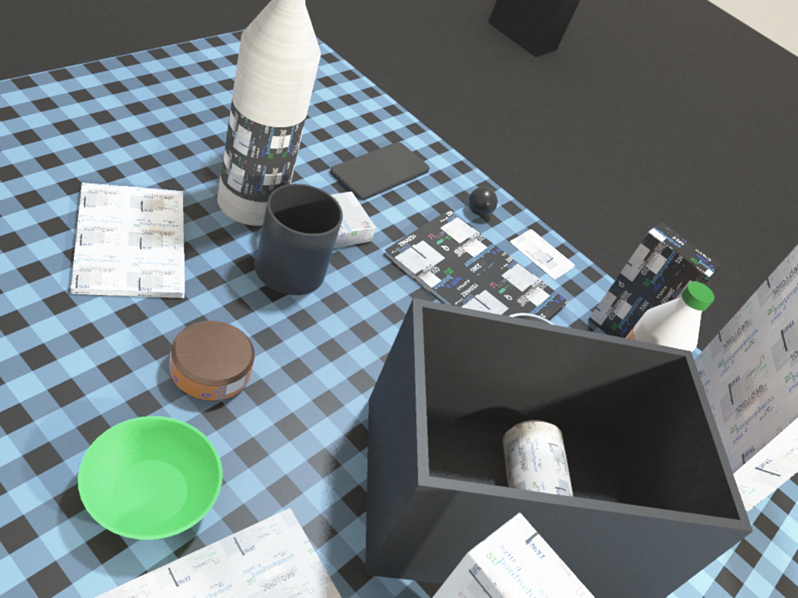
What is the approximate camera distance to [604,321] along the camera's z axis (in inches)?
40.79

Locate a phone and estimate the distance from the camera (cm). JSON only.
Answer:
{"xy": [379, 170], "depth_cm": 113.3}

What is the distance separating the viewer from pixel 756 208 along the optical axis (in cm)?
328.3

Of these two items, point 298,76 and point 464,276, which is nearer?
point 298,76

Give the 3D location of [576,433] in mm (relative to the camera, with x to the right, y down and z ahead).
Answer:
(205, 156, 899)

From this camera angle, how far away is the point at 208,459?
73.0 cm

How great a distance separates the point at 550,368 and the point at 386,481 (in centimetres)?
21.8

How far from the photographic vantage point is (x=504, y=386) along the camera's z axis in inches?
32.74

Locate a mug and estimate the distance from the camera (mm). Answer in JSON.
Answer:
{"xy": [294, 251], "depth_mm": 881}

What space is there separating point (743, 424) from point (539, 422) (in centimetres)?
24.4

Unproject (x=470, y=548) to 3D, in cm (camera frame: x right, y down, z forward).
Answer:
(6.3, 22.0, 68.7)

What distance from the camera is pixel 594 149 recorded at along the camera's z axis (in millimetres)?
3241

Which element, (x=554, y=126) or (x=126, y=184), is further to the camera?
(x=554, y=126)

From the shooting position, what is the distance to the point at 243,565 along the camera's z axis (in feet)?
2.293

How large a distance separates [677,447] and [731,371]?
201 millimetres

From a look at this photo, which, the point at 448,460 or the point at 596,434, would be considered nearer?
the point at 448,460

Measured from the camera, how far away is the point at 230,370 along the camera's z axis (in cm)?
79.4

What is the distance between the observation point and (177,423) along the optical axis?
2.416 ft

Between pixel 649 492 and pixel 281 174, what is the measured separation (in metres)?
0.555
